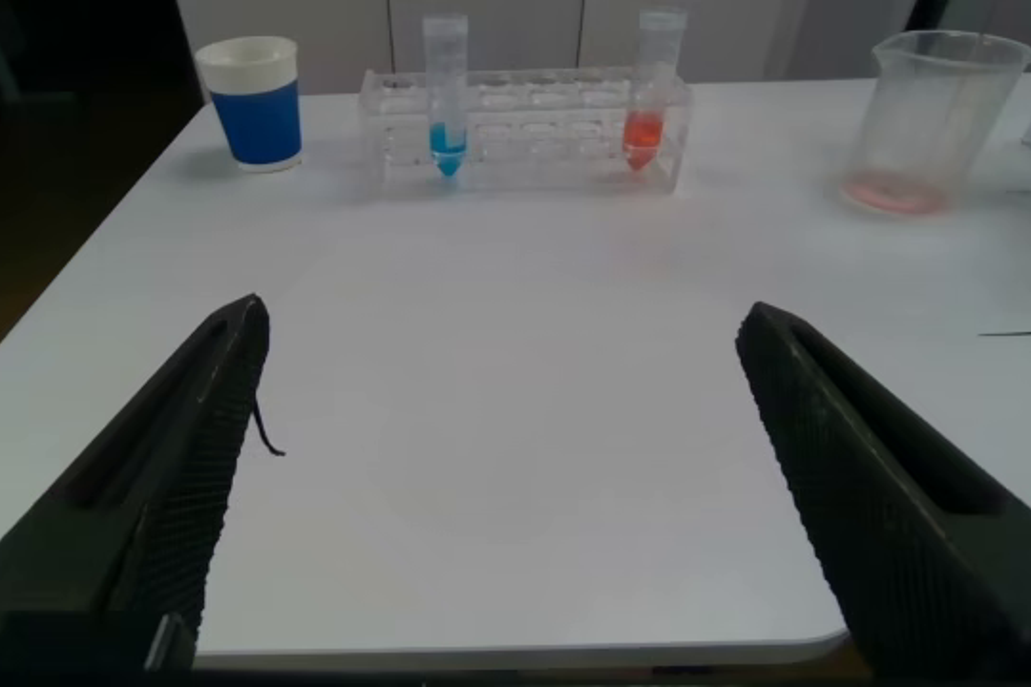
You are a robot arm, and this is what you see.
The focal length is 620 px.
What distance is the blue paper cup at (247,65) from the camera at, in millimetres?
about 456 mm
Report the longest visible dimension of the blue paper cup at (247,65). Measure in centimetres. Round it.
about 11 cm
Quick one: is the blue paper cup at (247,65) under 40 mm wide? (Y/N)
N
